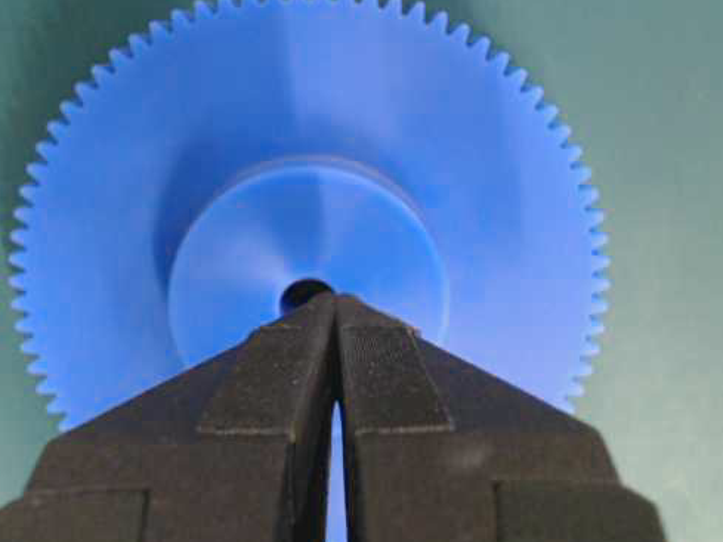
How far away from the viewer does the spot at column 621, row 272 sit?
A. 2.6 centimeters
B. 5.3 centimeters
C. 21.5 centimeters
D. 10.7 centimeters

C

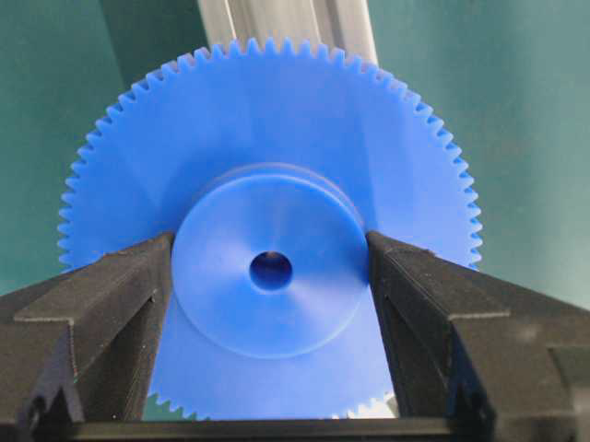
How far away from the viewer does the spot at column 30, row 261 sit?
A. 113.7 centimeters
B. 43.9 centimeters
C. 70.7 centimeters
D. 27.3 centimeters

D

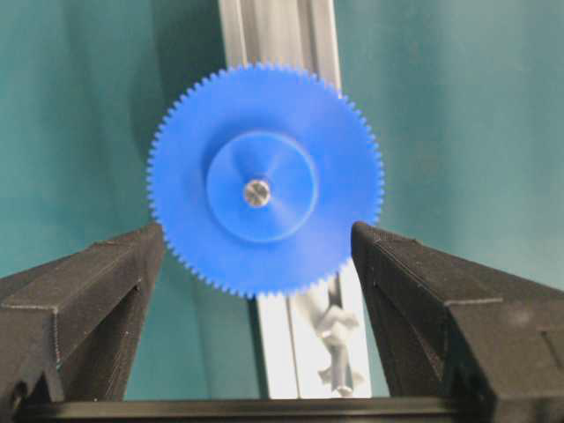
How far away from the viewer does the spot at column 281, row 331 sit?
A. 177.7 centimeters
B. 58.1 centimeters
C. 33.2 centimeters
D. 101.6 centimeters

C

